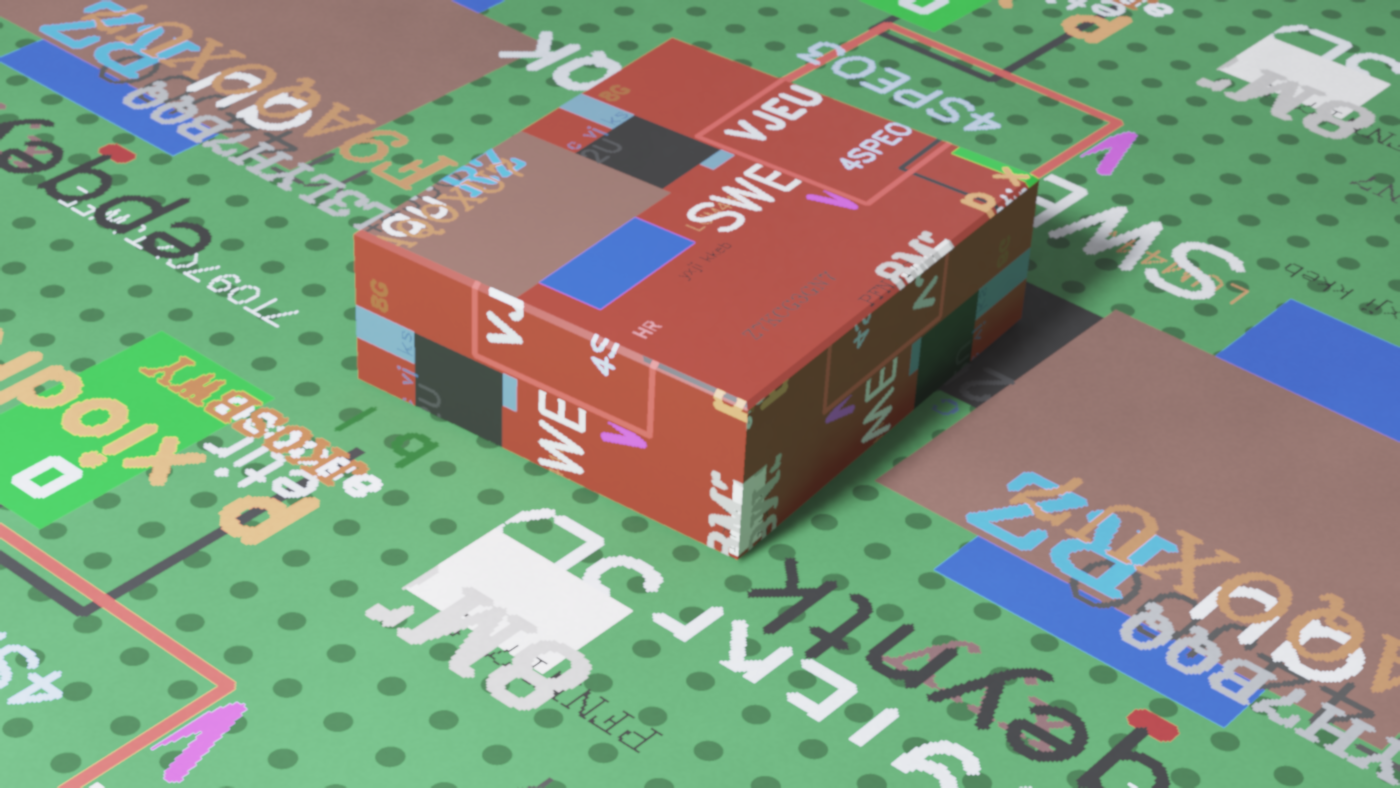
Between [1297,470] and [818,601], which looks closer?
[818,601]

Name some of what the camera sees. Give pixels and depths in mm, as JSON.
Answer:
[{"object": "box", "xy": [694, 289], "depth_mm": 419}]

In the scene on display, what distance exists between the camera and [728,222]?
435 mm

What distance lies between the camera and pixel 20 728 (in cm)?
37.6

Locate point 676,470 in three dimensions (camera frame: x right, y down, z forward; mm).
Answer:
(-3, 11, 410)

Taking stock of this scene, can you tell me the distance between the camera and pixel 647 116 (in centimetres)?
46.0

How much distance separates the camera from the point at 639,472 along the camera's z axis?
415mm

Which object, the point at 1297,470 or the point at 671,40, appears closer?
the point at 1297,470

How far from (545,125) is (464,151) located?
5.1 centimetres

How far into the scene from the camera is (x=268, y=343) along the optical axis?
0.452 m

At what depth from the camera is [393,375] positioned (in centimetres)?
43.8

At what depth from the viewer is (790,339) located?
0.409m

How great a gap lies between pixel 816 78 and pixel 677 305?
12.8 cm

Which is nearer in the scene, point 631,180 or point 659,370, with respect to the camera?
point 659,370

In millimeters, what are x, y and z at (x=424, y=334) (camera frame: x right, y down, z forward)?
(-42, -9, 429)

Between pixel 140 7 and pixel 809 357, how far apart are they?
197mm

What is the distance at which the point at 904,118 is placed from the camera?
52.1 centimetres

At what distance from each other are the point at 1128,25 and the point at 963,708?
0.209m
